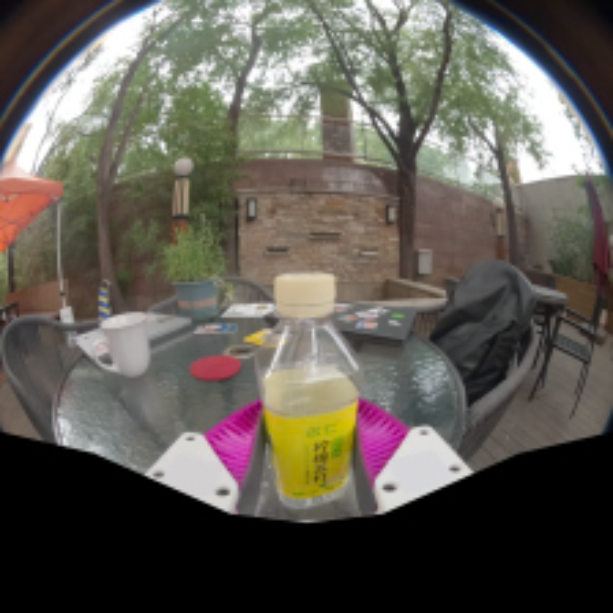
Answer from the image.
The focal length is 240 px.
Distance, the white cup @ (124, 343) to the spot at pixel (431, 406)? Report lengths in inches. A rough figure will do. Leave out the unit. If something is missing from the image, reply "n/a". 17
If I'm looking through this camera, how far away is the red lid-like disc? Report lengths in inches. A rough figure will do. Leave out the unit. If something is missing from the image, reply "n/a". 15
